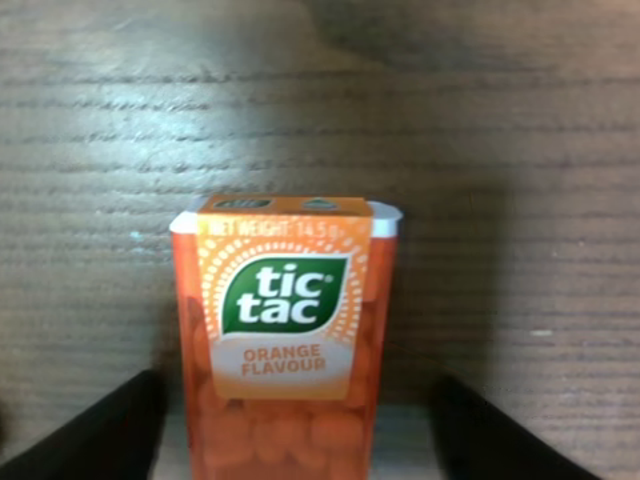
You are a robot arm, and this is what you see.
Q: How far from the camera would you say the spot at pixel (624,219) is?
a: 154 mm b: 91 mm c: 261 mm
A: b: 91 mm
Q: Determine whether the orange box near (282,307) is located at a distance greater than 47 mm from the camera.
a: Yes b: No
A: a: Yes
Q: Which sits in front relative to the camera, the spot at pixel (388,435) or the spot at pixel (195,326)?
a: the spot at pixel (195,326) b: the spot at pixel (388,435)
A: a: the spot at pixel (195,326)
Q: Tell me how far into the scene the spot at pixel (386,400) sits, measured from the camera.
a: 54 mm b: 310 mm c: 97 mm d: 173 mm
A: c: 97 mm
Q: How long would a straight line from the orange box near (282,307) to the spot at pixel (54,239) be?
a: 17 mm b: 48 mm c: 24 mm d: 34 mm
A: b: 48 mm
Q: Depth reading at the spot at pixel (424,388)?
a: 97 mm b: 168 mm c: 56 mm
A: a: 97 mm
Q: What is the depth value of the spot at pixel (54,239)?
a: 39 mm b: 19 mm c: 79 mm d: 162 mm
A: c: 79 mm
